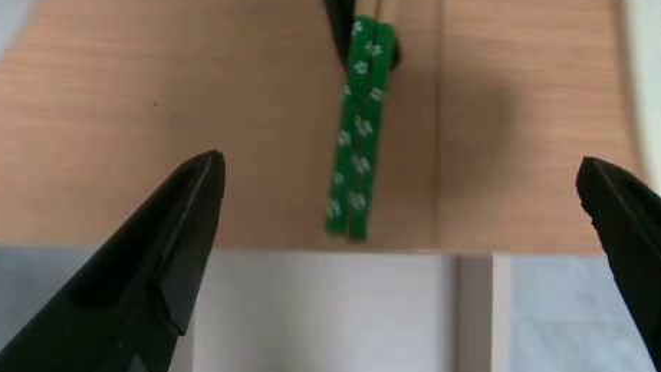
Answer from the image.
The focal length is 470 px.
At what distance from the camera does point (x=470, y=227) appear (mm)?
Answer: Close to 179 mm.
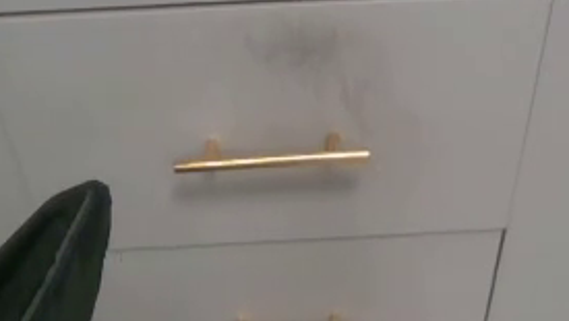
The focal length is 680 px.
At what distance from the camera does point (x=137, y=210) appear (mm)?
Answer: Close to 596 mm.
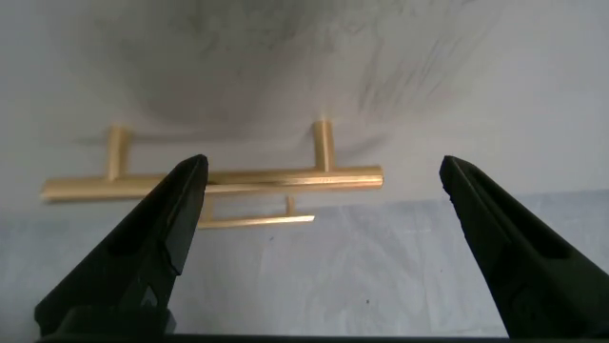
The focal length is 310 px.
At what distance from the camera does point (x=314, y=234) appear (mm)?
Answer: Close to 588 mm.
